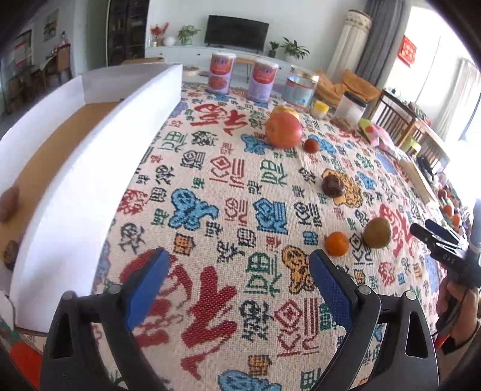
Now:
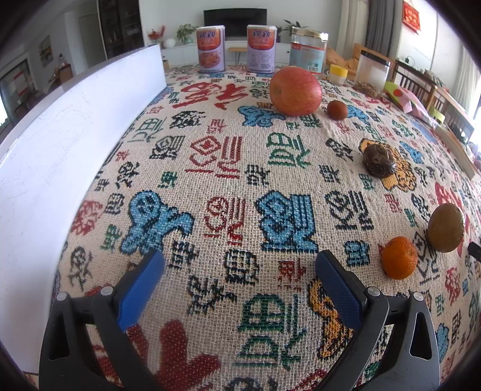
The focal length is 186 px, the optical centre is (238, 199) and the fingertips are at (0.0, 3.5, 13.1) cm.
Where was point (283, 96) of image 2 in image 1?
[275, 134]
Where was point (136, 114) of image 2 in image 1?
[160, 125]
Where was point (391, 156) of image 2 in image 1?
[343, 183]
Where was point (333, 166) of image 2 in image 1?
[301, 187]
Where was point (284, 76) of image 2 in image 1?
[278, 120]
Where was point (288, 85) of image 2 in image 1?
[280, 127]
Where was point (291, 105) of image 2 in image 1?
[279, 141]
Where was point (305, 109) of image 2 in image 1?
[288, 145]
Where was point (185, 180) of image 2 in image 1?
[210, 185]
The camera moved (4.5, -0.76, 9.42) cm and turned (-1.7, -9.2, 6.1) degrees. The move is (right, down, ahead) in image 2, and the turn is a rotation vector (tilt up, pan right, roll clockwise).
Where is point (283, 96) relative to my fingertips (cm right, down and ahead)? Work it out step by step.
Same point in image 1: (275, 134)
Lens distortion: too large to triangulate
Estimated depth ~ 18.8 cm
Right of the camera ~ 5.2 cm
Down from the camera ~ -11.9 cm
From the fingertips = (right, down, depth) - fingertips = (5.2, -11.9, 18.8) - (0.0, 3.5, 13.1) = (5.2, -15.4, 5.7) cm
Would the fingertips close on that exact spot? no
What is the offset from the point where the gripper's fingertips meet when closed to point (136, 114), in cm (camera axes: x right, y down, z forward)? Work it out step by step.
Same point in image 1: (160, 125)
Lens distortion: too large to triangulate
Estimated depth ~ 22.5 cm
Right of the camera ~ -15.1 cm
Down from the camera ~ -12.5 cm
From the fingertips = (right, down, depth) - fingertips = (-15.1, -12.5, 22.5) - (0.0, 3.5, 13.1) = (-15.1, -16.0, 9.4) cm
Would the fingertips close on that exact spot? no
